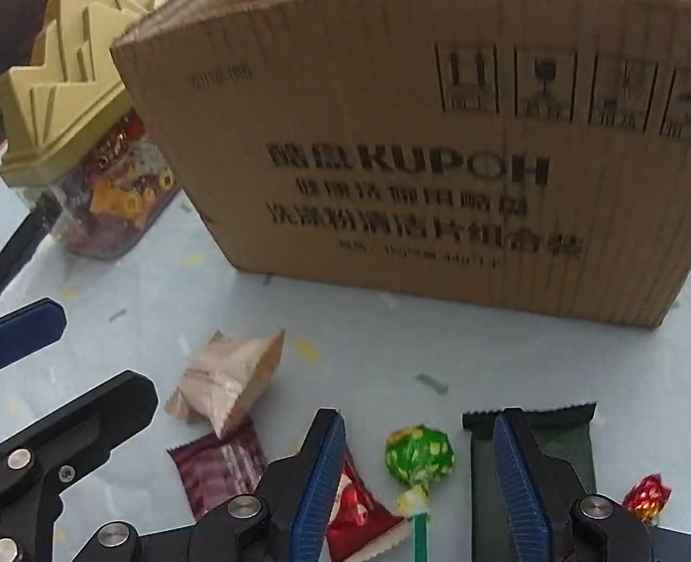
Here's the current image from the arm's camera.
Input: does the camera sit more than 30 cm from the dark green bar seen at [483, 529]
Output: no
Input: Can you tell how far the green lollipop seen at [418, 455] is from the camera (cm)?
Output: 15.0
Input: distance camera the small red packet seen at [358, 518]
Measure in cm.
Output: 14.5
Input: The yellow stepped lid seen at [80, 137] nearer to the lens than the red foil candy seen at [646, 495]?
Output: no
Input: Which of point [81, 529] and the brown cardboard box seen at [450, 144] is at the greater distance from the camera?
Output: point [81, 529]
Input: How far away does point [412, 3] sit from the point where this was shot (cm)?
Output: 10.2
